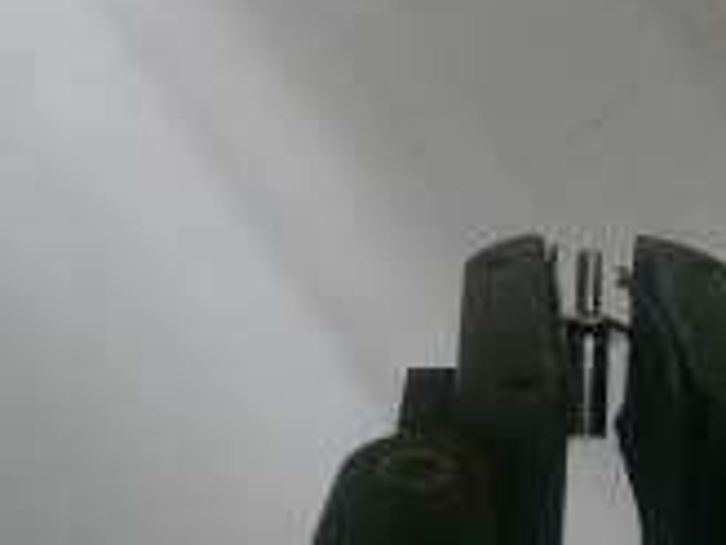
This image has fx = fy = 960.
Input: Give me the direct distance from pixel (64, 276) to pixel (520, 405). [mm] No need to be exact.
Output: 232 mm.
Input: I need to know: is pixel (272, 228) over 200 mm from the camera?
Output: Yes.
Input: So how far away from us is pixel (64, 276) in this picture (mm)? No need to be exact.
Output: 290 mm.
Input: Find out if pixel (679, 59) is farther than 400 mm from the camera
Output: No.
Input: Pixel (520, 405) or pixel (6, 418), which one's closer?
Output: Pixel (520, 405).
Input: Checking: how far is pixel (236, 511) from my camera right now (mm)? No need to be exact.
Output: 292 mm.
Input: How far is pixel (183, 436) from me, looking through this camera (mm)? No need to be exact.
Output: 292 mm.
